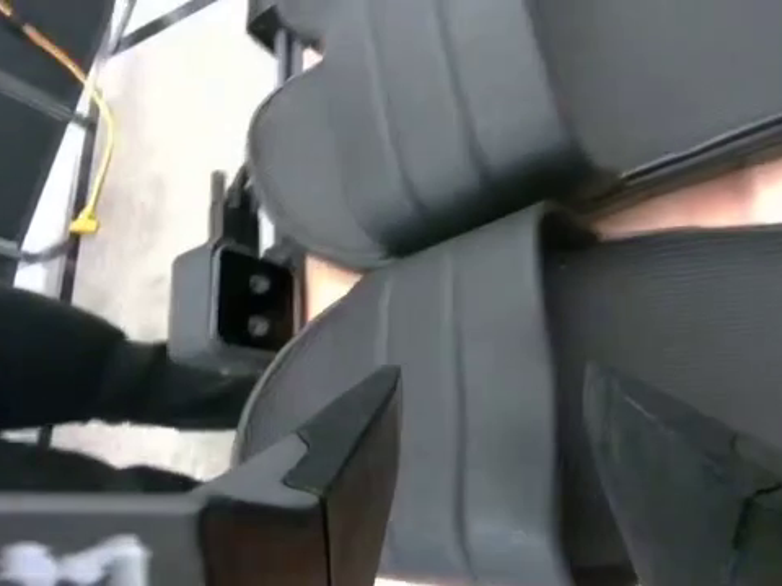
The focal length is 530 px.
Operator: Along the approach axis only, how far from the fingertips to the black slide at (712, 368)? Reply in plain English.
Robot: Only counting the approach direction, the black slide at (712, 368) is forward of the fingertip plane by 39mm.
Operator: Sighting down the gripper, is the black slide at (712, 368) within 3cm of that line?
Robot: No.
